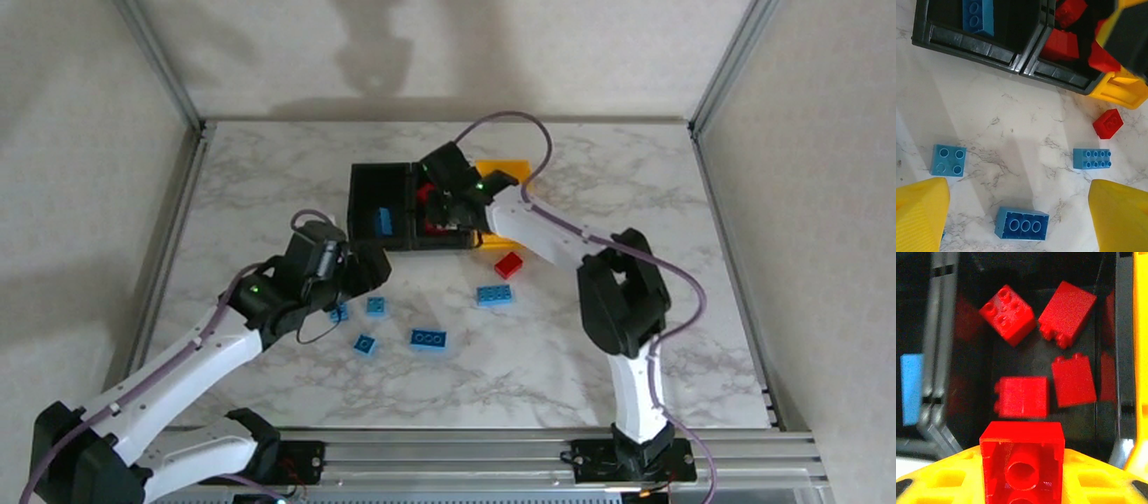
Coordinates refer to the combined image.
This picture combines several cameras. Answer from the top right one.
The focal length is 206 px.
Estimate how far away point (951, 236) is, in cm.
22.5
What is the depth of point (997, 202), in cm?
25.5
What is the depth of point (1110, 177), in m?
0.361
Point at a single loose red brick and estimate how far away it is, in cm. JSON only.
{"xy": [1108, 124], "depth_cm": 34.0}
